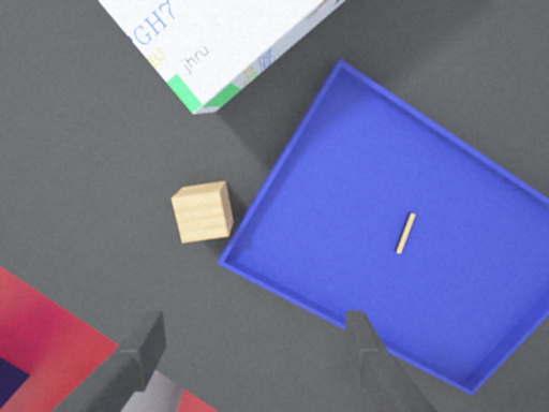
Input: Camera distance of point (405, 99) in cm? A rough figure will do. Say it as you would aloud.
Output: Twenty-seven centimetres
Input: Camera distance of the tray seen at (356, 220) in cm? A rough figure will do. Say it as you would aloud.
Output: Twenty-nine centimetres
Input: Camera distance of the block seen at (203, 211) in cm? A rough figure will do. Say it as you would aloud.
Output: Twenty-five centimetres
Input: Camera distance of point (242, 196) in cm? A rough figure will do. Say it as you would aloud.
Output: Twenty-nine centimetres
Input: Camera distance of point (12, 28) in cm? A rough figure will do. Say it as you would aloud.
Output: Twenty-five centimetres
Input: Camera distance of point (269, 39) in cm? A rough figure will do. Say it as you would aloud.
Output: Eighteen centimetres
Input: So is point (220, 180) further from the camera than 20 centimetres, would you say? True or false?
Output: True
